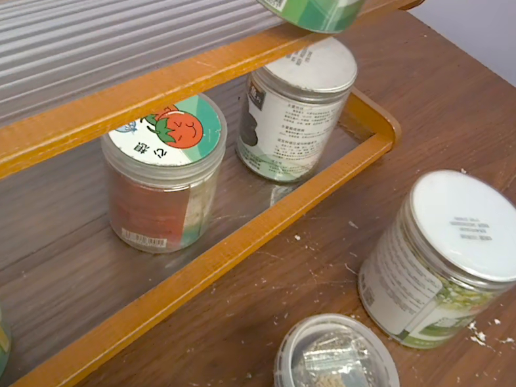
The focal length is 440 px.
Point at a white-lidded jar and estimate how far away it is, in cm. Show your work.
Position in the image: (298, 90)
Edge pixels: (248, 85), (335, 123)
Apparent size = √((335 - 248)² + (123 - 85)²) = 95 px
Actual size ≈ 7.6 cm
Distance = focal length · actual size / apparent size = 440 · 7.6 / 95 = 35.2 cm
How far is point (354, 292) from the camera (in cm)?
35.9
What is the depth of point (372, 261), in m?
0.339
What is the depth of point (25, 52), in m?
0.231
